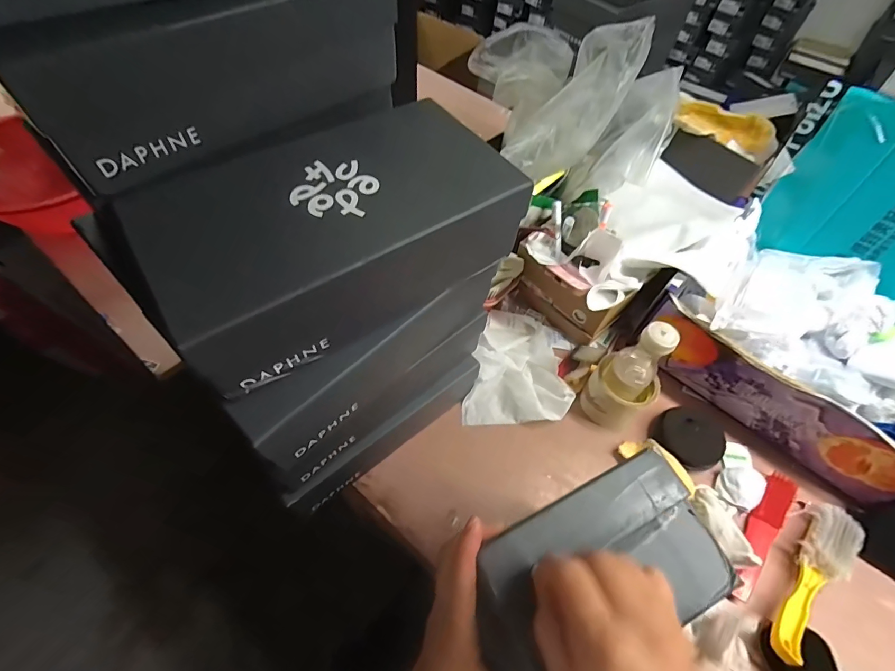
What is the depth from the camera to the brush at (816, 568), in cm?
51.7
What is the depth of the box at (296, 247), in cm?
37.0
